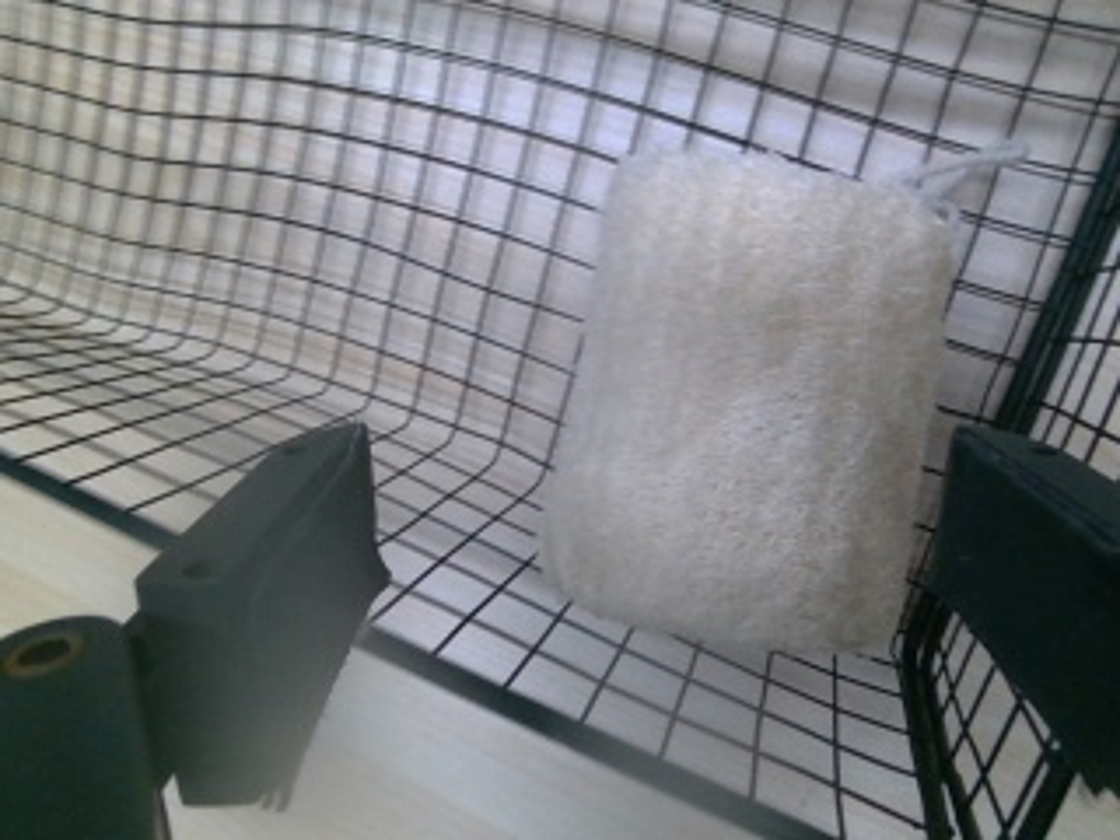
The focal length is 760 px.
For the slowest grab of the pale loofah sponge, should the gripper parked at the left or right edge of the picture be used?
A: left
B: right
A
If the wrist turned the camera away from the pale loofah sponge, would it be turning right or left?
A: right
B: left
B
